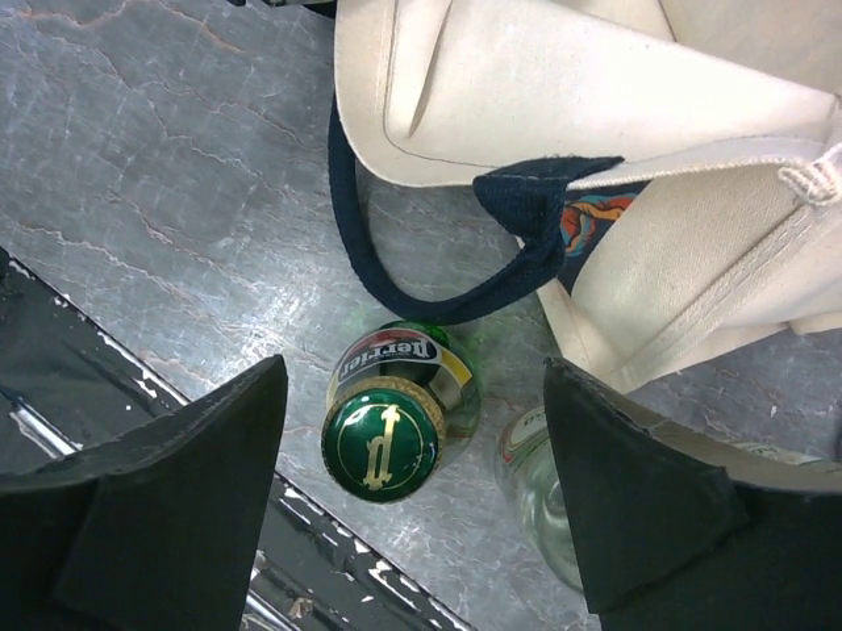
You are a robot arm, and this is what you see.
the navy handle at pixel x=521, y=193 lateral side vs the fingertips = right
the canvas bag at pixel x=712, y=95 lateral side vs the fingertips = right
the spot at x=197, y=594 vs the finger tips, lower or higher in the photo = lower
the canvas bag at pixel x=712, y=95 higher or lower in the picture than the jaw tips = higher
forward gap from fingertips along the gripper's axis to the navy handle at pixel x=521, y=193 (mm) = 36
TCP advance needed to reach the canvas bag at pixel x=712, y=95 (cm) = 8
